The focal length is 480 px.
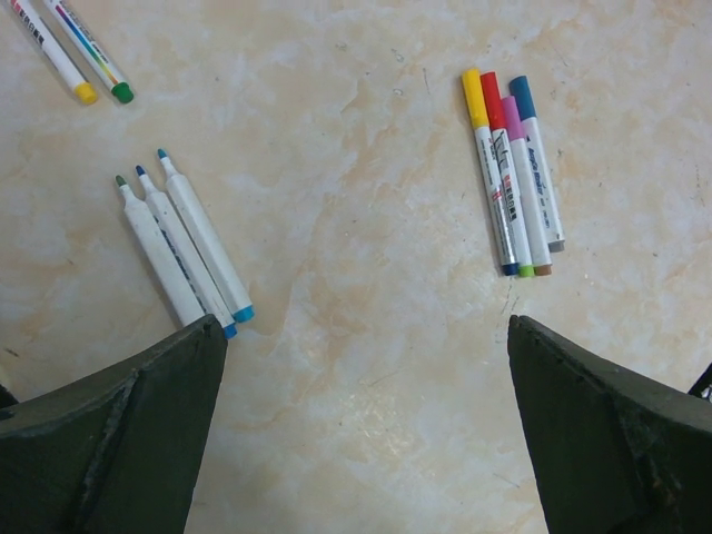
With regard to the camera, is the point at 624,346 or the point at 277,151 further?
the point at 624,346

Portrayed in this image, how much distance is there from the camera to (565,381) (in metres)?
0.105

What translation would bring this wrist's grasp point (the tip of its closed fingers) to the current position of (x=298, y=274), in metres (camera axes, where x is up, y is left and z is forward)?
(0.015, 0.038, 0.143)

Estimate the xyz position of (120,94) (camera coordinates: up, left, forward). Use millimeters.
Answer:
(100, 135, 277)

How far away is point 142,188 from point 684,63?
0.402 metres

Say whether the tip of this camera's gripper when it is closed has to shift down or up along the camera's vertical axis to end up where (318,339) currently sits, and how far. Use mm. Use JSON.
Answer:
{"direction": "down", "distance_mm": 24}

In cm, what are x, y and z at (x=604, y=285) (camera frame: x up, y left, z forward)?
(-1.3, -17.3, 32.9)

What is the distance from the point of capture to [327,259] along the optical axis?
0.972ft

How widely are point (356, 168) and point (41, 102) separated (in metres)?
0.186

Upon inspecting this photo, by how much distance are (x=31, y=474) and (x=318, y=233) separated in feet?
0.781

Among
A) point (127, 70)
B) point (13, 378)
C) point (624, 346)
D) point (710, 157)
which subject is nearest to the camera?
point (13, 378)

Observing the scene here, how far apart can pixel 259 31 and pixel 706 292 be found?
1.187ft

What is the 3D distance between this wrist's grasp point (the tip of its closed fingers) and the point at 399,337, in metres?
0.154

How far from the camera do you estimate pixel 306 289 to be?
29.2 cm

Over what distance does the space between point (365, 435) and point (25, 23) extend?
0.307 meters

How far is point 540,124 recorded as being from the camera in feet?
1.094

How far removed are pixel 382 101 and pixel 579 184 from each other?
150 mm

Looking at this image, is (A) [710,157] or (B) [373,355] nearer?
(B) [373,355]

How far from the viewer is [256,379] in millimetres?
281

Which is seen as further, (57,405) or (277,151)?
(277,151)

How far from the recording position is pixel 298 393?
0.285 meters

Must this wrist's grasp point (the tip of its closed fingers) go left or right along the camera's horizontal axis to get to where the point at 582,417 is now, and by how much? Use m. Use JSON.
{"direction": "right", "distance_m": 0.043}

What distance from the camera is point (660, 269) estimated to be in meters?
0.338

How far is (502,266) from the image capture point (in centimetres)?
31.6

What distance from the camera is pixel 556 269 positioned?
32.3 centimetres

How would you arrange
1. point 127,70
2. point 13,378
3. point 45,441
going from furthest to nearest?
1. point 127,70
2. point 13,378
3. point 45,441

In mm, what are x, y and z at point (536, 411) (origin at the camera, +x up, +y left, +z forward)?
(-37, -47, 123)
